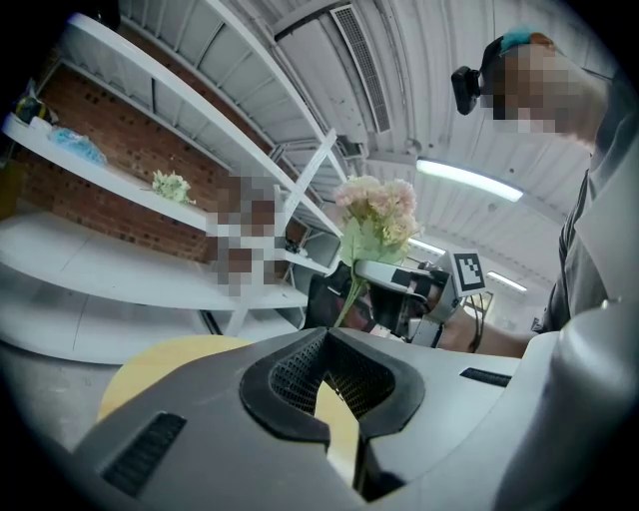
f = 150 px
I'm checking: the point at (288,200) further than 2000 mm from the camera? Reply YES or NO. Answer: NO
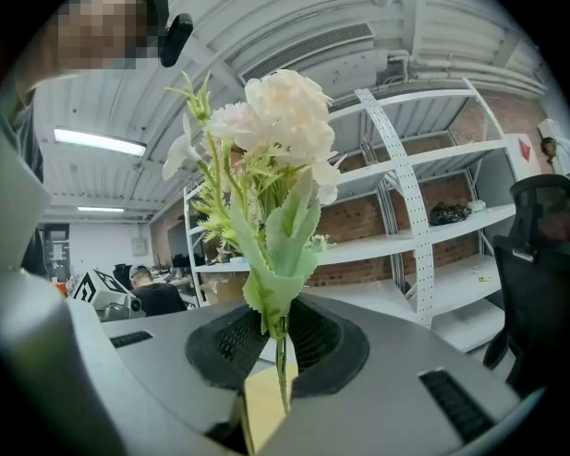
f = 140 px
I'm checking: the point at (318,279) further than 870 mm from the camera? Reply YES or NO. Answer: YES
